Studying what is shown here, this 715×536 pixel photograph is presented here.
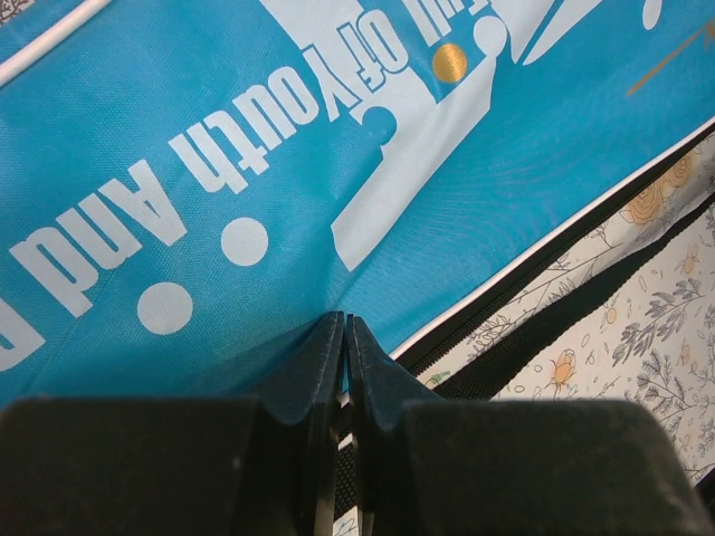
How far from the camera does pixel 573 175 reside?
7.66 inches

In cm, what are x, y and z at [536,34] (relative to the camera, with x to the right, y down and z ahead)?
(7.0, -8.9, 16.2)

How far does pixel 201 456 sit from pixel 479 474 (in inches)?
0.84

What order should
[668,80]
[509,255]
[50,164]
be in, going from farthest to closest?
[668,80]
[509,255]
[50,164]

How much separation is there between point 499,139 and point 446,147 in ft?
0.104

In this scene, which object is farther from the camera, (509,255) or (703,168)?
(703,168)

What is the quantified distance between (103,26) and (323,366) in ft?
0.303

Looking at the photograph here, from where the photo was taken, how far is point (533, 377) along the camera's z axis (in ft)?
0.718

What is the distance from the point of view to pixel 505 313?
0.204 metres

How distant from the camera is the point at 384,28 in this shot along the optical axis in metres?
0.131

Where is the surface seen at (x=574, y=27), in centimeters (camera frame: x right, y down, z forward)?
(9.1, -9.9, 17.5)

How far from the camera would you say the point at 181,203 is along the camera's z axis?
0.111m

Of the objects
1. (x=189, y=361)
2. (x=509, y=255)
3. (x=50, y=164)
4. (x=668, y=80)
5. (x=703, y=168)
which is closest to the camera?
(x=50, y=164)

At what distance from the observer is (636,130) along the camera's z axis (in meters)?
0.210

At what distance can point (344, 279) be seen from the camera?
0.473 feet

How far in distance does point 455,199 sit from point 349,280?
0.053 meters

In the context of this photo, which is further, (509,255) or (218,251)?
(509,255)

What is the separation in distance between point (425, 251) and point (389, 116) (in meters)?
0.051

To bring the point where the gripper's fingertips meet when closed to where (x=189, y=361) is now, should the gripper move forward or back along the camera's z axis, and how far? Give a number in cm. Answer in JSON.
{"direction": "back", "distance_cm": 3.1}

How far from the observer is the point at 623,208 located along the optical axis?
0.796ft

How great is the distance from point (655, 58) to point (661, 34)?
0.037 ft

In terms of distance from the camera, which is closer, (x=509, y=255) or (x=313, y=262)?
(x=313, y=262)

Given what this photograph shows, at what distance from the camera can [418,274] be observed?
0.161 meters

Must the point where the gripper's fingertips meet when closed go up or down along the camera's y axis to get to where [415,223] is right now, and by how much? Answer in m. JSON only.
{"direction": "up", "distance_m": 0.035}

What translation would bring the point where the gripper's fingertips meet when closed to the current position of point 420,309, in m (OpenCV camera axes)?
(0.028, -0.004, 0.014)

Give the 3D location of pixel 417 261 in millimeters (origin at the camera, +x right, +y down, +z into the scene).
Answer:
(25, -4, 160)

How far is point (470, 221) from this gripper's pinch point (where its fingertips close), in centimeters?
6.4
